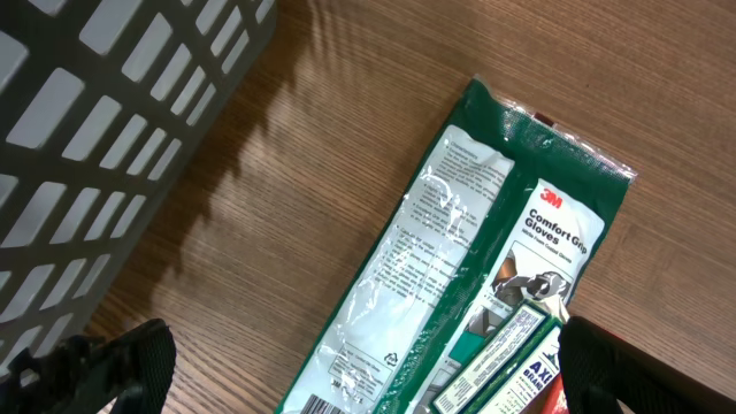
What distance separates pixel (276, 127) from the camera, in centimeters?
=> 26.3 cm
How far from pixel (326, 385) is pixel (522, 179), in centimeters?
=> 18.2 cm
Depth to pixel (1, 255), please. Use centimeters.
=> 12.8 cm
Depth of pixel (326, 385) from the viewer, in centimeters?
=> 22.8 cm
What's the distance from my viewpoint to pixel (269, 106), in centimeters?
=> 26.4 cm
Range to pixel (150, 252), in centimeters?
=> 25.1 cm
